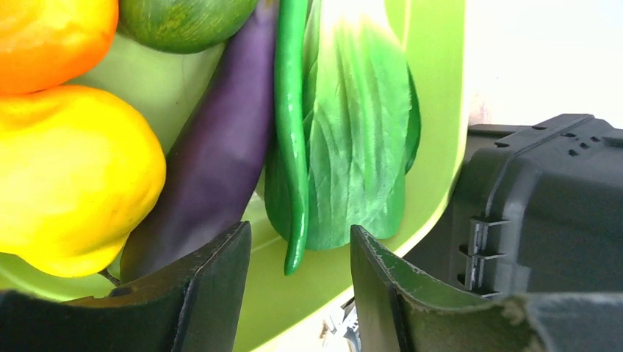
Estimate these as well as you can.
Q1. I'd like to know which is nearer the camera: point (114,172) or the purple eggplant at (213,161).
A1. point (114,172)

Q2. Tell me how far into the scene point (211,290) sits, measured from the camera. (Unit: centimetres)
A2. 8.8

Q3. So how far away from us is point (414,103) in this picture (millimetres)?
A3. 203

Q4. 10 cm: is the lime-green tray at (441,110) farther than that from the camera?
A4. Yep

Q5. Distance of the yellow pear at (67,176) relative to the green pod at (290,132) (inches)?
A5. 3.9

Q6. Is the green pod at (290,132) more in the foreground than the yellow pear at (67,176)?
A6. Nope

